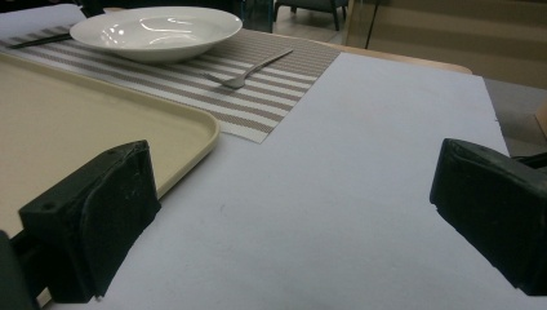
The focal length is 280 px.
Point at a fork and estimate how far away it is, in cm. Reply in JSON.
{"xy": [234, 83], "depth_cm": 31.6}
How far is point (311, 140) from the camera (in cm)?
23.6
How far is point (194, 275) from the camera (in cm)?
14.2
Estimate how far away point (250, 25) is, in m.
1.776
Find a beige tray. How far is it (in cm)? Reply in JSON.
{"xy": [71, 115], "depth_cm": 24.9}
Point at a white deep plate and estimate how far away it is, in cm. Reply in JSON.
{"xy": [165, 34], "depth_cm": 42.7}
